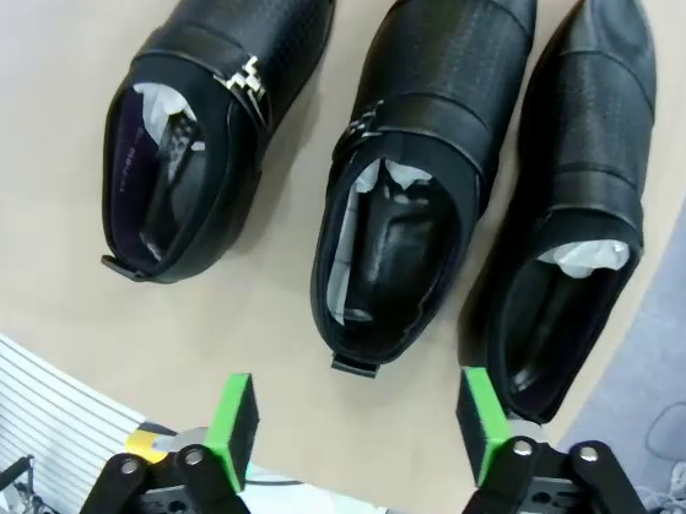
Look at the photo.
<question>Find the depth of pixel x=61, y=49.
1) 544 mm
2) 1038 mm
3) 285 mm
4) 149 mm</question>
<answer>3) 285 mm</answer>
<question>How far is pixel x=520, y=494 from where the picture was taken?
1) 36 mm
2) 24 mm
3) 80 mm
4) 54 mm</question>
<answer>3) 80 mm</answer>
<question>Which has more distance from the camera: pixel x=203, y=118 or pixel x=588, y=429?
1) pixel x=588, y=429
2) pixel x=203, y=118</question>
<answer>1) pixel x=588, y=429</answer>
